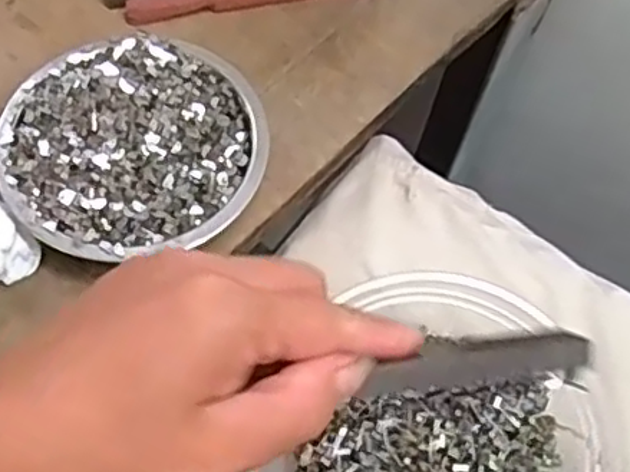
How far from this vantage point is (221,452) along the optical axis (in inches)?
8.05

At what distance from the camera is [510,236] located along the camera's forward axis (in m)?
0.433

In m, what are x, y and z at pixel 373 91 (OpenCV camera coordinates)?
(0.030, -0.075, 0.425)

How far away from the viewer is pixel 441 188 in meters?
0.446

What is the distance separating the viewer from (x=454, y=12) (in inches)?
17.78

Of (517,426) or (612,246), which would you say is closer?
(517,426)

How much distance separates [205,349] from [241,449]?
0.030m

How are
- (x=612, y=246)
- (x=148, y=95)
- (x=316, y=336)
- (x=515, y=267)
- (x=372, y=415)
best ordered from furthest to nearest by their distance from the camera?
(x=612, y=246), (x=515, y=267), (x=148, y=95), (x=372, y=415), (x=316, y=336)

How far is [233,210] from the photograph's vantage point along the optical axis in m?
0.351

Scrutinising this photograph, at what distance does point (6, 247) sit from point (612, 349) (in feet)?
0.936

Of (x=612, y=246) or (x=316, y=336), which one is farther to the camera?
(x=612, y=246)

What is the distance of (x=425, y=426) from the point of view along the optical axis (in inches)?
13.02

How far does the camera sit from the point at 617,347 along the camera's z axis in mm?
400

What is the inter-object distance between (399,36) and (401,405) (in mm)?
207

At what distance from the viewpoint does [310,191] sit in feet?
1.318

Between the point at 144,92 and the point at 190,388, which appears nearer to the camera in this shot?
the point at 190,388

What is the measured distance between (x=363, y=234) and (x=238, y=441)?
0.731 ft

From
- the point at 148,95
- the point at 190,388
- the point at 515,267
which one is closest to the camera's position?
the point at 190,388

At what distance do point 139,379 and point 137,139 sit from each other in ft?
0.621

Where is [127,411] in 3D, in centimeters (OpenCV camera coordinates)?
(-4.6, 4.3, 19.4)

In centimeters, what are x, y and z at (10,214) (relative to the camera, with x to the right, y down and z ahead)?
(-13.4, -0.9, 34.7)

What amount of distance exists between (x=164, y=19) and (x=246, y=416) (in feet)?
0.948

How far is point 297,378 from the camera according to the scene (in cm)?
22.3
